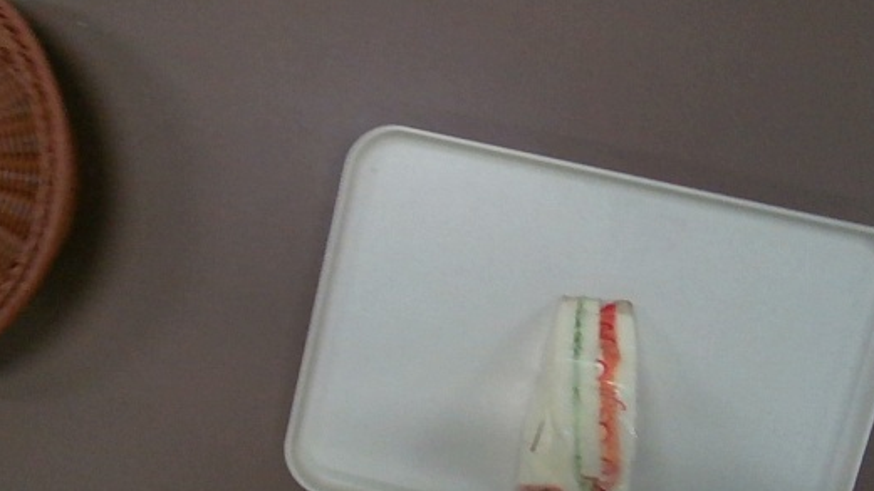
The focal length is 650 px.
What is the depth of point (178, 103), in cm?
46.8
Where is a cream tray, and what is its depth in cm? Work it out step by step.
Position in the image: (430, 275)
Edge pixels: (312, 310), (869, 431)
Size in the image = √((869 - 312)² + (431 - 310)²) = 570 px
Actual size ≈ 38.7 cm
Distance from the camera = focal length · actual size / size in the image = 650 · 38.7 / 570 = 44.1 cm
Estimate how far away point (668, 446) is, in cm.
44.5
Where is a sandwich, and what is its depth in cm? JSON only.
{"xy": [582, 403], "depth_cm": 38.6}
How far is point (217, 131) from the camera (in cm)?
46.7
